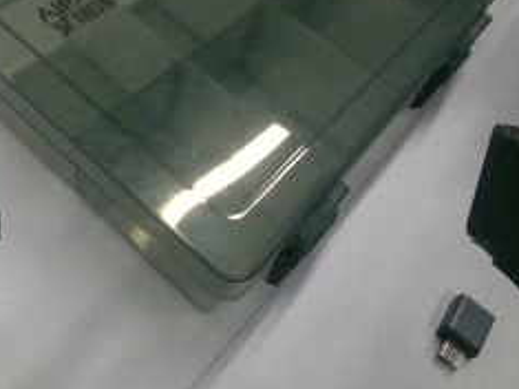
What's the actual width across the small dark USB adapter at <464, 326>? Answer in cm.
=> 1.7 cm
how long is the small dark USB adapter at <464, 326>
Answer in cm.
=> 2.5 cm
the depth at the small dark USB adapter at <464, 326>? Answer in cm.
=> 17.2 cm
